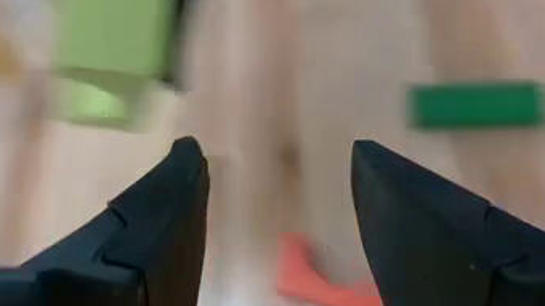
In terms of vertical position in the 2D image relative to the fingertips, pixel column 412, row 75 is further up.
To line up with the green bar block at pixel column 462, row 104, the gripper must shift right.
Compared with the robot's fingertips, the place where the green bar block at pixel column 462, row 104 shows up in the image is higher.
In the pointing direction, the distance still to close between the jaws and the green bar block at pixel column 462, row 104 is 182mm.
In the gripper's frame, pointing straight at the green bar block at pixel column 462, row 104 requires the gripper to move down.
